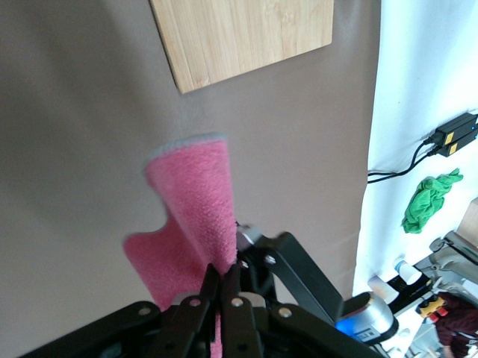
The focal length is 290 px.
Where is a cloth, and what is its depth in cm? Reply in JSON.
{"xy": [427, 201], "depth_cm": 89.7}
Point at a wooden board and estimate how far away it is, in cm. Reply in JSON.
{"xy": [216, 40], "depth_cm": 35.7}
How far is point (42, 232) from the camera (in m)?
0.400
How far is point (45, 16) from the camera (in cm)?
28.0
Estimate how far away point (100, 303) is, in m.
0.520
